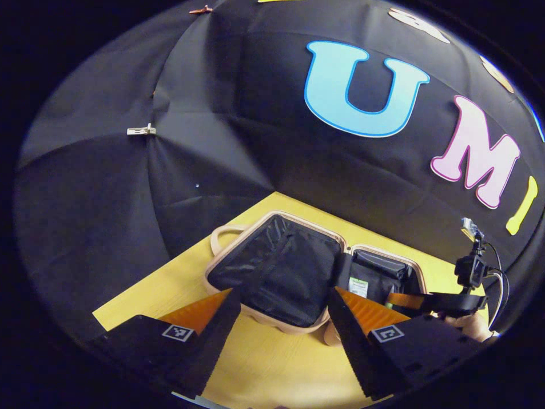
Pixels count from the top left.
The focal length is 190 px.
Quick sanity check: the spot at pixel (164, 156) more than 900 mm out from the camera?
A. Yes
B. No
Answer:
B
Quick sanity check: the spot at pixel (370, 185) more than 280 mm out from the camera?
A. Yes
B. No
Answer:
A
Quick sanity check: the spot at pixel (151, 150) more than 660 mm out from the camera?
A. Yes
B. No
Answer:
B
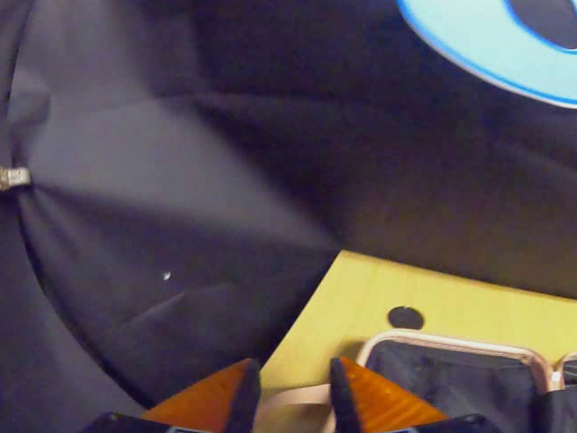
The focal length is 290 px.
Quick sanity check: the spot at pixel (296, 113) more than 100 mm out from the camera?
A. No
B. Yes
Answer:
B
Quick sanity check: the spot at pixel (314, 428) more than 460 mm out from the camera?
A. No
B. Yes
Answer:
A
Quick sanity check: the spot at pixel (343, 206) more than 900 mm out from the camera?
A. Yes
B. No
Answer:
B
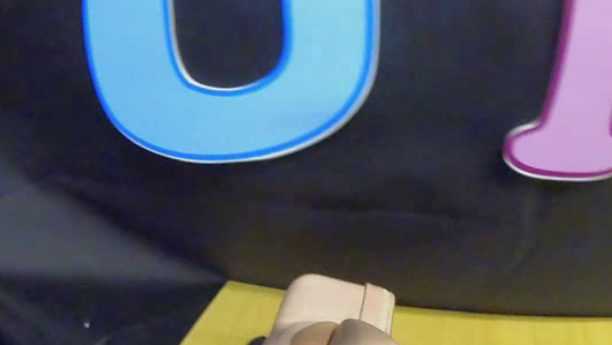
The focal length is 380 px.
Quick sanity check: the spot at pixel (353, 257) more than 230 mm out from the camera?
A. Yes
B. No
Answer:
A
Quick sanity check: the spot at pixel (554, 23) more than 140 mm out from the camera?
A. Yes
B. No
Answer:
A
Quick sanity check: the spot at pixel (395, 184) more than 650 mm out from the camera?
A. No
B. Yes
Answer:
A
